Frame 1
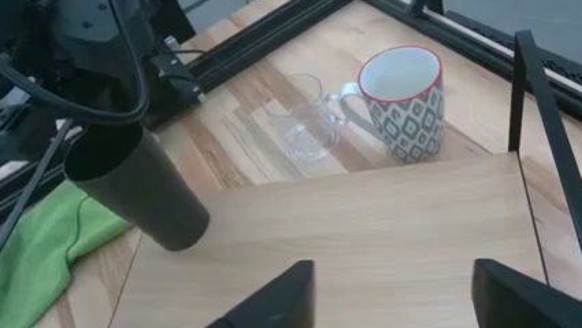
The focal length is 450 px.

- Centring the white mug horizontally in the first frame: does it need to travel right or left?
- left
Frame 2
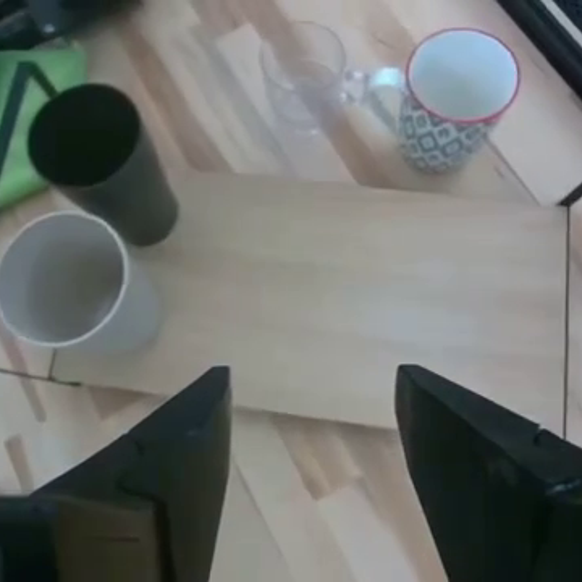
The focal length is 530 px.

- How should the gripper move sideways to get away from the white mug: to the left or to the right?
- right
